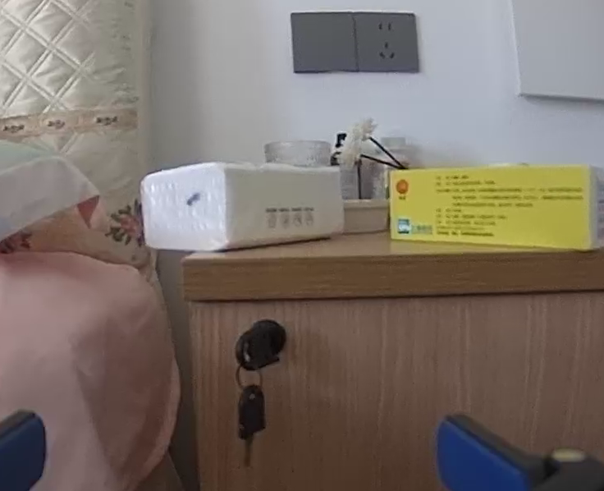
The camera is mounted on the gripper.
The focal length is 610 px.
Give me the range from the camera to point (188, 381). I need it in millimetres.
755
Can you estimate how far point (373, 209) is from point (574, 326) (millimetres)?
245
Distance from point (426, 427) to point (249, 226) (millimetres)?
172
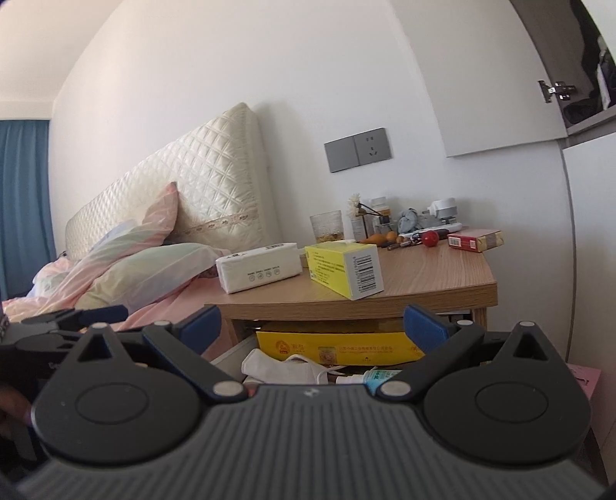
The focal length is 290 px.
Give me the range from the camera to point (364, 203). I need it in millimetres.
698
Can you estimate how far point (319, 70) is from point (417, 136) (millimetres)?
339
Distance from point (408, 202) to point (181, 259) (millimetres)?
546
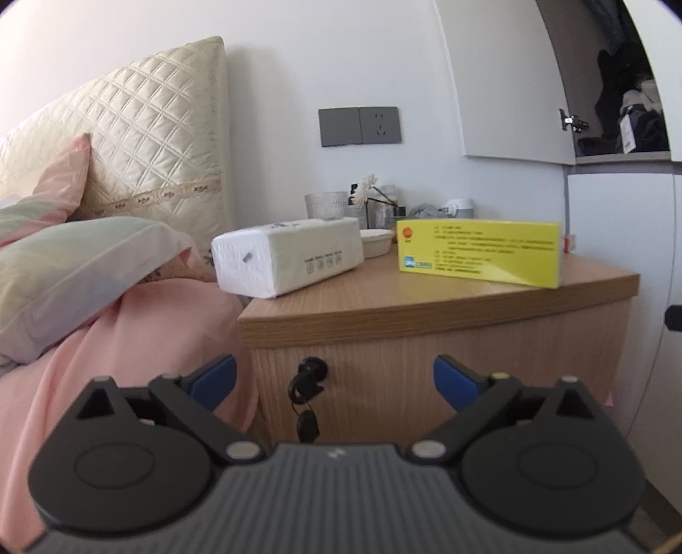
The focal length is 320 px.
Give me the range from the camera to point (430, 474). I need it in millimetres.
48
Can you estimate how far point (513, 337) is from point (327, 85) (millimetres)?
595
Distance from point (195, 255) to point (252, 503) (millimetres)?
387
